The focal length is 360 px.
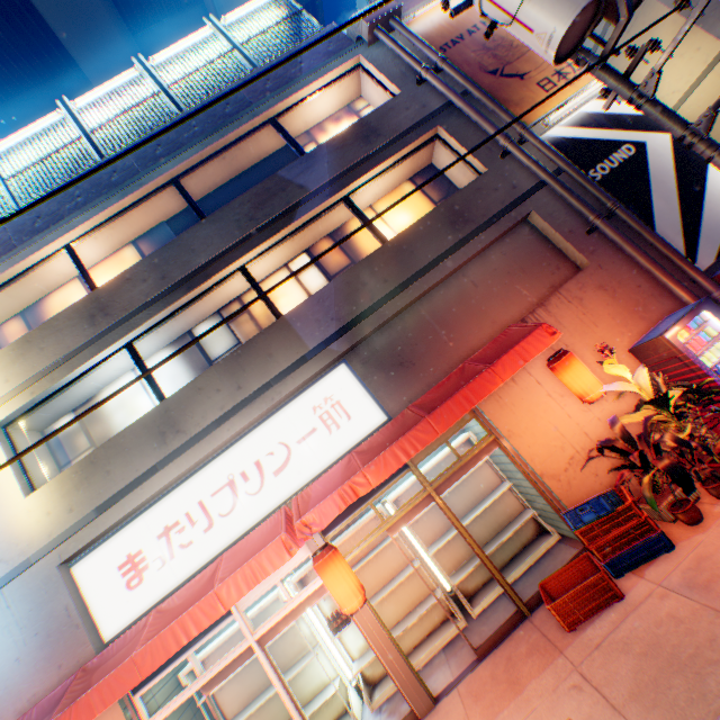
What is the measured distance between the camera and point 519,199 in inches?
306

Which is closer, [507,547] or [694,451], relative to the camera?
[694,451]

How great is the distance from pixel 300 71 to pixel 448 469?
1011cm

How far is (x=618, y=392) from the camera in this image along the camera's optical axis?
605cm

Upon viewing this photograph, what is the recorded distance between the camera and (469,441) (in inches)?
324

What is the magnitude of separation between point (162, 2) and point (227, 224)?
17631mm

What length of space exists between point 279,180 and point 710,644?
387 inches

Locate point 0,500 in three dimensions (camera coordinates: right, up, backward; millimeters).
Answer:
(-6502, -2533, -6512)

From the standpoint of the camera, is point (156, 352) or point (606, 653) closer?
point (606, 653)

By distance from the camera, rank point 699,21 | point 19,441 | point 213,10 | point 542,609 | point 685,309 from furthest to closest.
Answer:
point 213,10
point 699,21
point 19,441
point 685,309
point 542,609

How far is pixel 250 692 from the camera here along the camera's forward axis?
7.14 m

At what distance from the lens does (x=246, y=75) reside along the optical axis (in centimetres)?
912

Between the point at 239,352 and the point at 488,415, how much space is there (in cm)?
490

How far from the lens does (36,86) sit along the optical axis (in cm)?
1661

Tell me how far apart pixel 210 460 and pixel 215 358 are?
2.44 m

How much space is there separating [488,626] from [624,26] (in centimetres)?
948

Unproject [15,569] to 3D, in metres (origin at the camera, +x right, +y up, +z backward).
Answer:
(-5.93, -3.61, -6.19)

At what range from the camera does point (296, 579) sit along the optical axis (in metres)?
7.17

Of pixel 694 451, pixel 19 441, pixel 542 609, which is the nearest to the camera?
pixel 694 451

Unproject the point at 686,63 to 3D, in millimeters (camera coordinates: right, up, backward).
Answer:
(8539, 7745, -9406)

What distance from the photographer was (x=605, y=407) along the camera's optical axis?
257 inches

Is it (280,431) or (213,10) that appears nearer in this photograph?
(280,431)

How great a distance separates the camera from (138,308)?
7.44m
